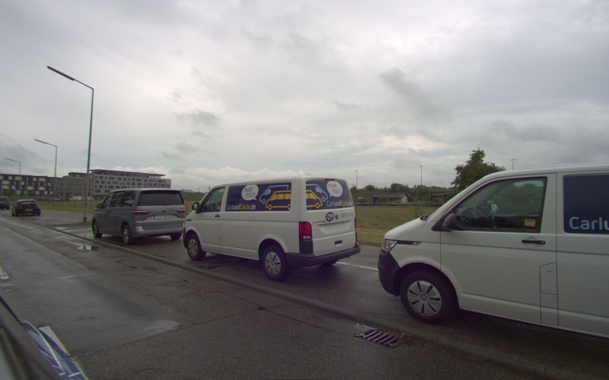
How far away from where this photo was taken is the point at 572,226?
309 centimetres

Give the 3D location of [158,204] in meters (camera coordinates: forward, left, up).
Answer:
(10.84, 4.86, -0.52)

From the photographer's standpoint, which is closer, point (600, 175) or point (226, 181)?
point (600, 175)

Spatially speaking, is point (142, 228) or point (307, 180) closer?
point (307, 180)

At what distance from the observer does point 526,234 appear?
10.7 ft

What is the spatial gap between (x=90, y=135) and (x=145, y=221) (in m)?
13.0

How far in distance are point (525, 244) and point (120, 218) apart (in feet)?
37.2

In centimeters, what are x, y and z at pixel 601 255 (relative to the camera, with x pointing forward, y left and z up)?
(292, -278, -59)

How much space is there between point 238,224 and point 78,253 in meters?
5.34

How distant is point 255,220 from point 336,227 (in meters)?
1.60

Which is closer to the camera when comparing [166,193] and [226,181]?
[226,181]

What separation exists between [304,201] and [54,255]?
23.9 ft

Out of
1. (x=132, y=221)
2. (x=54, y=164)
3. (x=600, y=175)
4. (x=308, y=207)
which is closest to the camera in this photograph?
(x=600, y=175)

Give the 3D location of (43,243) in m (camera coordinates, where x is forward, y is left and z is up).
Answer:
(10.62, 8.60, -1.79)

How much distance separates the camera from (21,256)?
26.6 feet

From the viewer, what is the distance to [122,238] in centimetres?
1075

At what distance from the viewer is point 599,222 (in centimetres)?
297

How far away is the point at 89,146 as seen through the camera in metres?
19.7

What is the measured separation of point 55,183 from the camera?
139 feet

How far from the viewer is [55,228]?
52.8 feet

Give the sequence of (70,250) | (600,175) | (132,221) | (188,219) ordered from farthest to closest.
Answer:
(132,221) → (70,250) → (188,219) → (600,175)

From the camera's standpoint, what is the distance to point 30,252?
861 centimetres

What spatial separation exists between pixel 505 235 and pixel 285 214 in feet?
11.3
